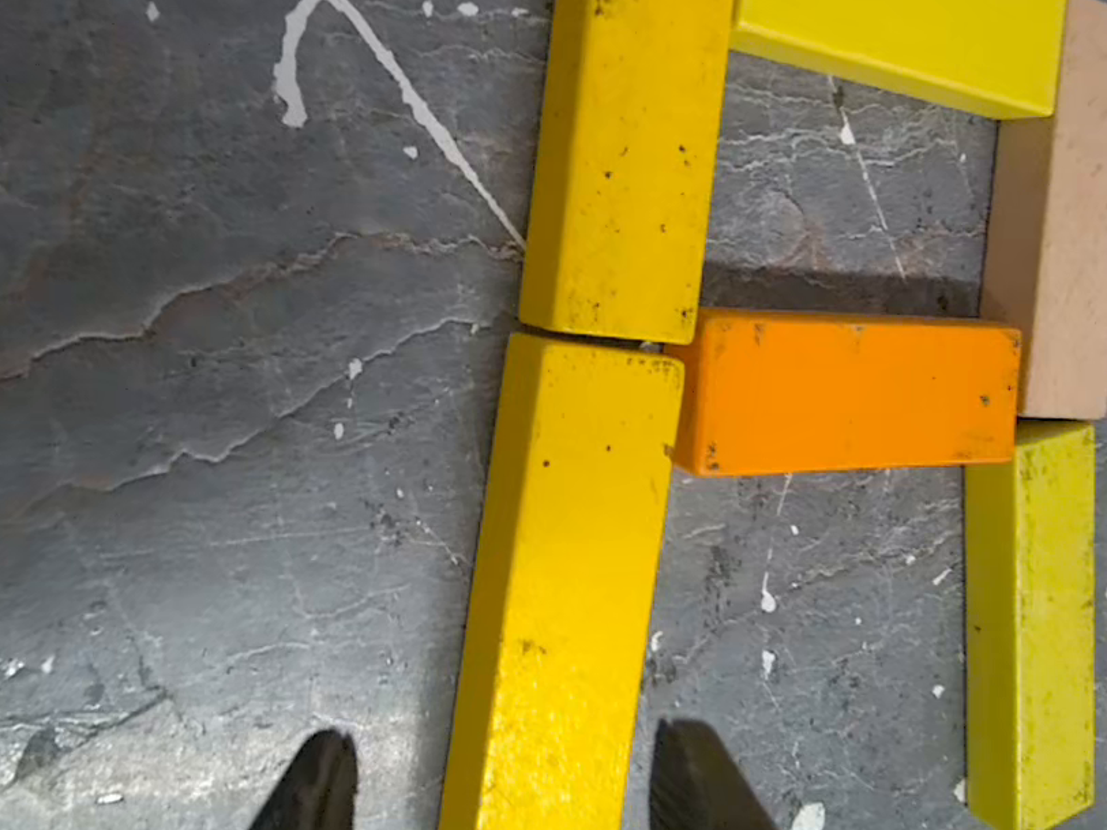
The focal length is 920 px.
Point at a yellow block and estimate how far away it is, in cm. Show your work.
Position in the image: (563, 613)
Endpoints: (467, 622), (647, 647)
Apparent size = √((647 − 467)² + (647 − 622)²) = 182 px
Real size ≈ 3.2 cm
Distance = focal length × real size ÷ apparent size = 920 × 3.2 ÷ 182 = 16.2 cm
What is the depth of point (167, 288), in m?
0.14
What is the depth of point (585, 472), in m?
0.15
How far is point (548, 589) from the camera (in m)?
0.15
